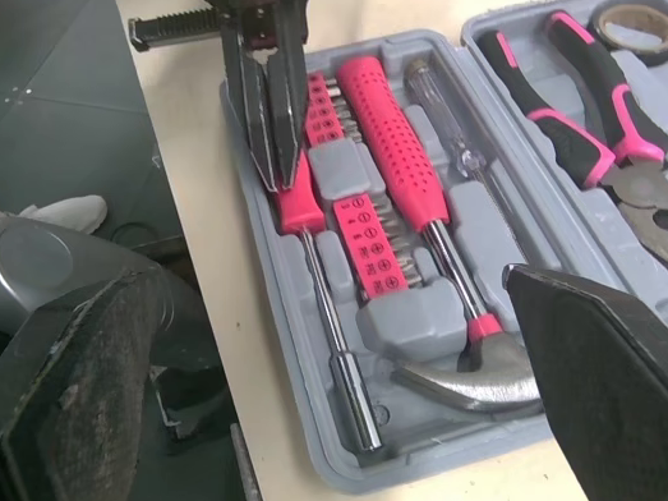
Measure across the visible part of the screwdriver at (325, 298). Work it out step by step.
Physical span ≈ 10.9 cm
Opposite edges: (291, 186), (372, 451)
Span in the image = √((372 - 291)² + (451 - 186)²) = 277 px
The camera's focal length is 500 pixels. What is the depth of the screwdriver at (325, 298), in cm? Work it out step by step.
Distance = focal length · physical span / span in the image = 500 · 10.9 / 277 = 19.7 cm
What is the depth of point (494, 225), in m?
0.21
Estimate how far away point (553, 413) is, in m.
0.09
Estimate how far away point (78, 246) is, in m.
0.40
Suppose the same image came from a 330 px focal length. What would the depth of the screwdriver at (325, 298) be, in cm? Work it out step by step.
Distance = focal length · physical span / span in the image = 330 · 10.9 / 277 = 13.0 cm
